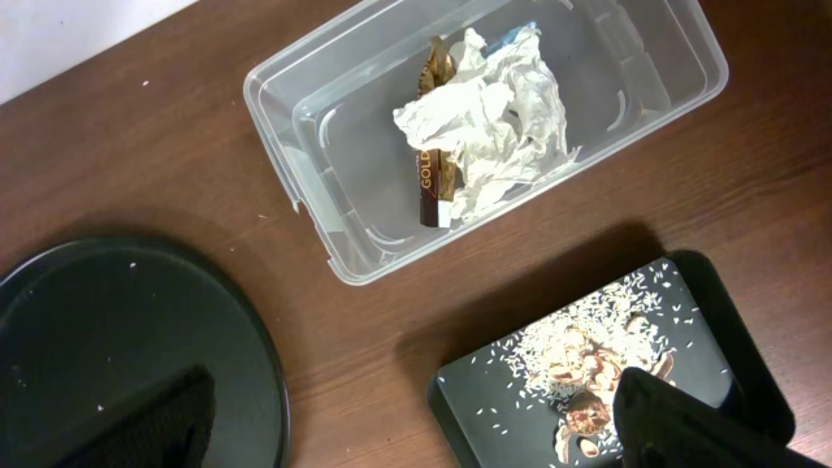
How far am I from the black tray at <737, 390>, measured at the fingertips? 0.428 meters
